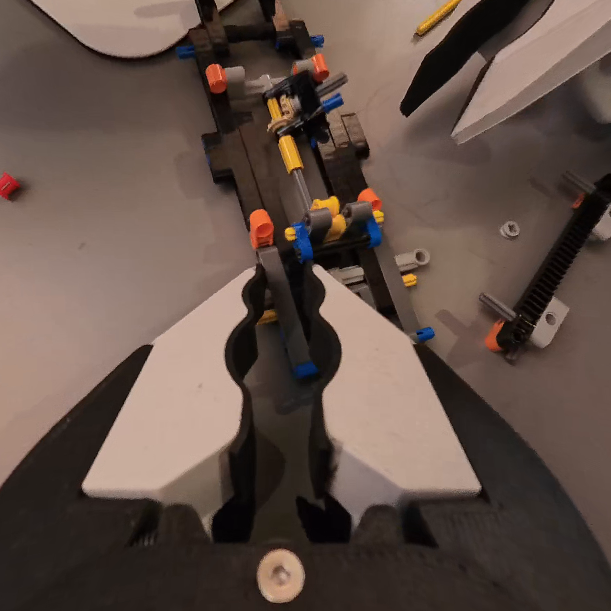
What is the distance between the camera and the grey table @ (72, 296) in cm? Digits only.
14.4
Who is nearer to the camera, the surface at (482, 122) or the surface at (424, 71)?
surface at (482, 122)
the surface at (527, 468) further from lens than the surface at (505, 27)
no
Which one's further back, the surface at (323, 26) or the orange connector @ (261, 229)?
surface at (323, 26)
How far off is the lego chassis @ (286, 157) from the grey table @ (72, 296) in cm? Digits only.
10.4
